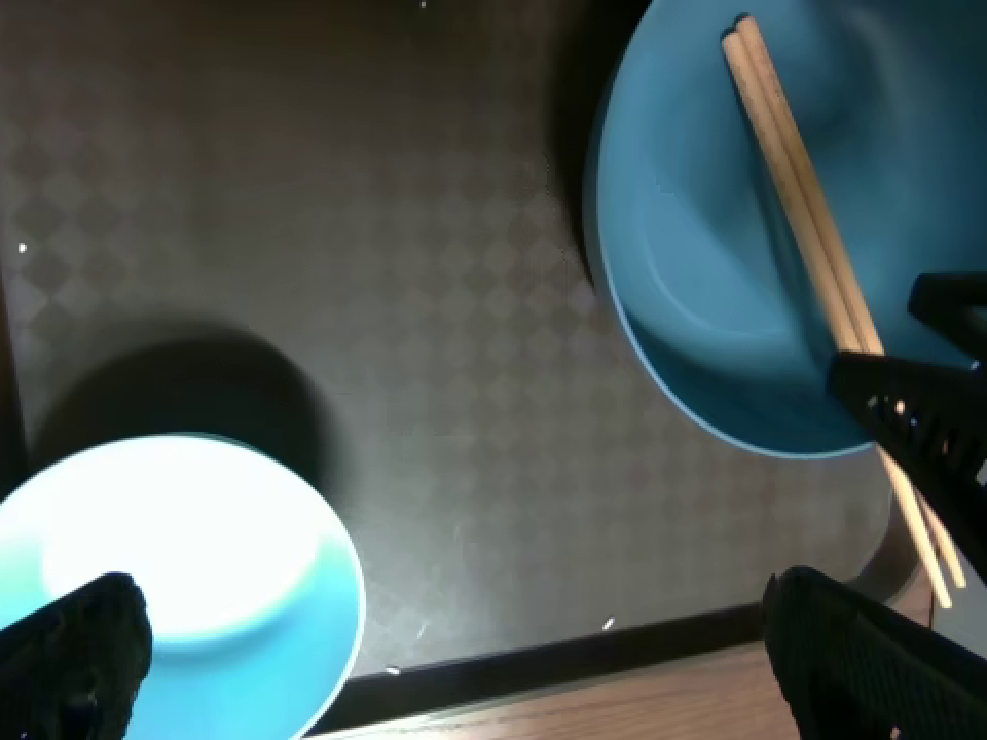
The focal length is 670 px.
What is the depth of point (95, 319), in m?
0.23
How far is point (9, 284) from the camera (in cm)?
21.7
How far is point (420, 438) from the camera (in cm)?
26.4
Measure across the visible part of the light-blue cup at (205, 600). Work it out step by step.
Actual span: about 11.6 cm
Endpoints: (3, 505), (351, 669)
Apparent span = sqrt((351 - 3)^2 + (669 - 505)^2) = 385 px
